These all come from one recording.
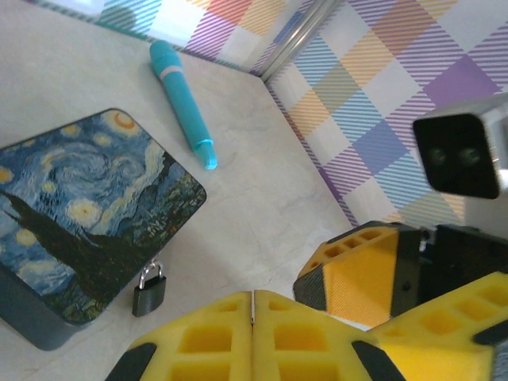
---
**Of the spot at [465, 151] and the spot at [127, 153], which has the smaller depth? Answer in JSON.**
{"answer": "spot at [465, 151]"}

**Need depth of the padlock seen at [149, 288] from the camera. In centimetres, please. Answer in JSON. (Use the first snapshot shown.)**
{"answer_cm": 27}

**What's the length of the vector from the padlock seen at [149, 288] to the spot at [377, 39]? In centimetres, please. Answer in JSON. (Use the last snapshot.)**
{"answer_cm": 67}

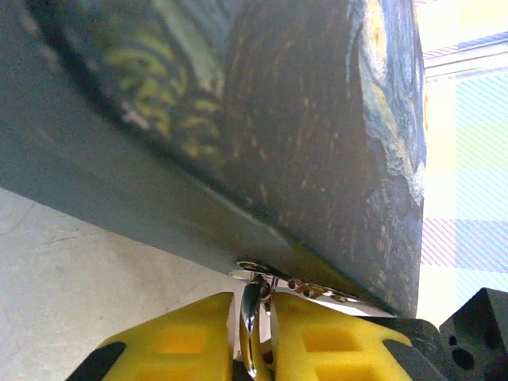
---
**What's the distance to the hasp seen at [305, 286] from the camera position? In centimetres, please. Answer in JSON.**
{"answer_cm": 8}

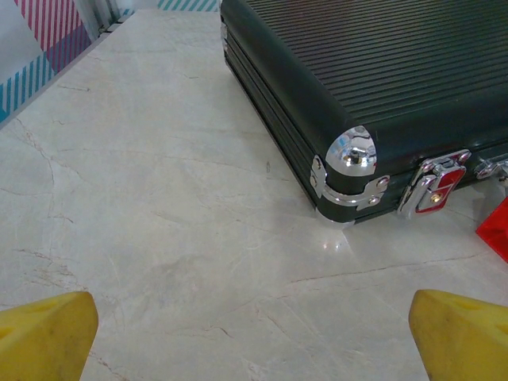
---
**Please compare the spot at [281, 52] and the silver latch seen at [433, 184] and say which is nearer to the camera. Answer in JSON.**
{"answer": "silver latch seen at [433, 184]"}

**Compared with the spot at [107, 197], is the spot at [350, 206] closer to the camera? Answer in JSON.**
{"answer": true}

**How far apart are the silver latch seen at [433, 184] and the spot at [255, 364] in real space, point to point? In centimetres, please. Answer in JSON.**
{"answer_cm": 11}

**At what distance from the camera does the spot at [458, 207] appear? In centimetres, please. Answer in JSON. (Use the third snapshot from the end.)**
{"answer_cm": 59}

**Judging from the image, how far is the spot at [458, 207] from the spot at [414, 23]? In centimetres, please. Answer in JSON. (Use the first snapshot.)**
{"answer_cm": 37}

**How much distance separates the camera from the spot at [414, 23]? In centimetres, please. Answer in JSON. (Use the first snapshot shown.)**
{"answer_cm": 61}

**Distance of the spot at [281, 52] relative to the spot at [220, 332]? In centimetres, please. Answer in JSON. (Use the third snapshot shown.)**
{"answer_cm": 15}

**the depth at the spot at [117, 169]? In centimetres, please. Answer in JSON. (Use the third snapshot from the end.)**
{"answer_cm": 26}

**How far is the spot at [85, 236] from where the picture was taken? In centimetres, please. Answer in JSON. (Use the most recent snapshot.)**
{"answer_cm": 18}

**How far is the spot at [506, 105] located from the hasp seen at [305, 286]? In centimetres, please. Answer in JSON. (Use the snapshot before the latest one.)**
{"answer_cm": 66}

